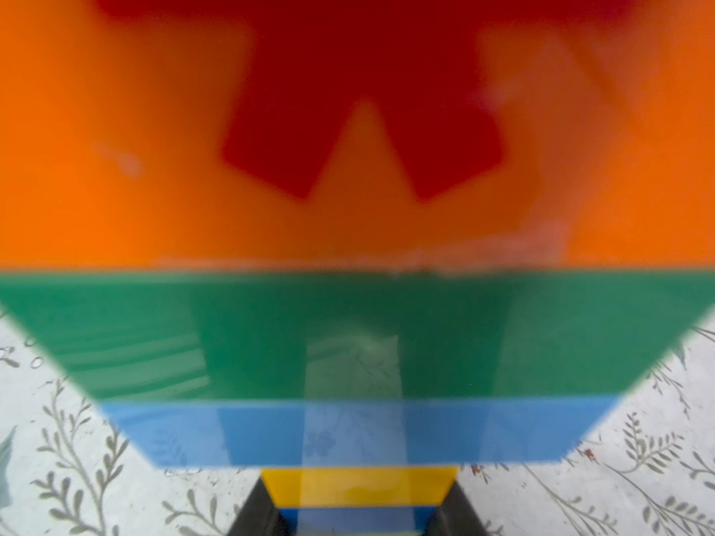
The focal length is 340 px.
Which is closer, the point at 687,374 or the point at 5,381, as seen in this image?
the point at 5,381

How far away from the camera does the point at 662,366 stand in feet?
0.65

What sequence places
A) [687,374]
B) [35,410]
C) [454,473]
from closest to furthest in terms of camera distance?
[454,473]
[35,410]
[687,374]

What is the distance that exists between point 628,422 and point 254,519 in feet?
0.67

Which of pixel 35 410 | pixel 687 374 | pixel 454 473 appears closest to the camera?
pixel 454 473

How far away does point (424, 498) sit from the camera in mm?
73

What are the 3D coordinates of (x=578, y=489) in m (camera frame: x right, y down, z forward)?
(0.107, 0.100, 0.162)

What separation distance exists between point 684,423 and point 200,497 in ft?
0.82

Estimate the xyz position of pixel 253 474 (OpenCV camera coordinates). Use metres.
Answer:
(-0.046, 0.086, 0.150)

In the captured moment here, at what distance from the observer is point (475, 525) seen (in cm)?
6.7

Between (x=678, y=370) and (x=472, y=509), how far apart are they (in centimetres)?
20.7

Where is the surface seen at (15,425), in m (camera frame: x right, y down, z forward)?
(-0.151, 0.065, 0.147)

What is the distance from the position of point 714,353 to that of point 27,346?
38.1 centimetres

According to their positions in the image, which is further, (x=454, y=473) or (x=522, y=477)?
(x=522, y=477)

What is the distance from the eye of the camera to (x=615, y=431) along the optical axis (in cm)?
17.7

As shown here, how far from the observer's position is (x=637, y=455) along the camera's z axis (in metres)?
0.17

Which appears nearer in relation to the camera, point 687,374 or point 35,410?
point 35,410

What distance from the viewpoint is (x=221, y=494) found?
144 millimetres

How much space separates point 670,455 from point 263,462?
0.22 m

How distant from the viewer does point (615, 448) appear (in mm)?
173

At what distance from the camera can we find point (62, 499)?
13.7 centimetres

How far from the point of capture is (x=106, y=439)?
0.488 feet

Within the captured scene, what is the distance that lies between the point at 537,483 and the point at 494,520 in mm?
28
